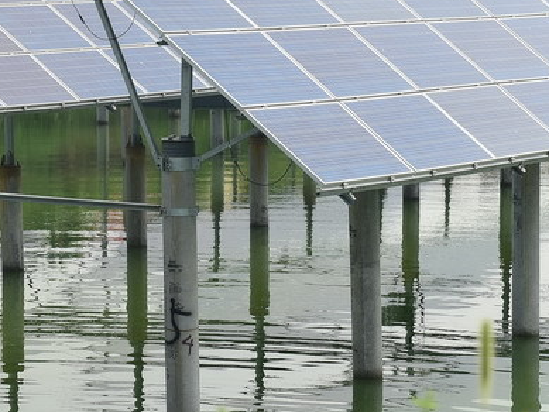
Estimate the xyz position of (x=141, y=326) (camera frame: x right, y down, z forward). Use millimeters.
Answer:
(-1631, 1485, 20887)

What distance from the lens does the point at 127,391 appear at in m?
17.6

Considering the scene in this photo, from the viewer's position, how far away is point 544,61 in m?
20.5

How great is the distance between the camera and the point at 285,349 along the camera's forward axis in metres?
19.6

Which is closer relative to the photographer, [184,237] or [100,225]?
[184,237]

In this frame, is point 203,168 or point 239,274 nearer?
point 239,274

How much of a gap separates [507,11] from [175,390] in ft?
27.5

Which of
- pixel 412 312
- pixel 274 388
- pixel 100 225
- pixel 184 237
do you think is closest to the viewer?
pixel 184 237

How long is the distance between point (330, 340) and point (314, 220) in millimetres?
9799

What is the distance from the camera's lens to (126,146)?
2551cm

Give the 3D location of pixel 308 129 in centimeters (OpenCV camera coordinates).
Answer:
(31, -70, 1567)

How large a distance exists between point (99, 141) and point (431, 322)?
21200mm

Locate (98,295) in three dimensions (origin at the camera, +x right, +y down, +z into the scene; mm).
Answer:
(-2382, 1211, 22910)

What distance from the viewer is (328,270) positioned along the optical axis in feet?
81.8

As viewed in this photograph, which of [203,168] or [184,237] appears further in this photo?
[203,168]

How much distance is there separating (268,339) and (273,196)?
13.0m

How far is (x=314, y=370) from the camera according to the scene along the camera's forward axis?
18488mm

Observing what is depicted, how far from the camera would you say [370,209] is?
55.2 feet

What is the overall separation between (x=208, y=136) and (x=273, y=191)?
10.7m

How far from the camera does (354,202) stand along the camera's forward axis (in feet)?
54.7

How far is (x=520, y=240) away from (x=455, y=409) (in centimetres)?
289

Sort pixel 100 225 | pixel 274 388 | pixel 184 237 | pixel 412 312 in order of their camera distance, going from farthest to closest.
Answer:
1. pixel 100 225
2. pixel 412 312
3. pixel 274 388
4. pixel 184 237

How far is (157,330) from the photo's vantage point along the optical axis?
67.8 ft
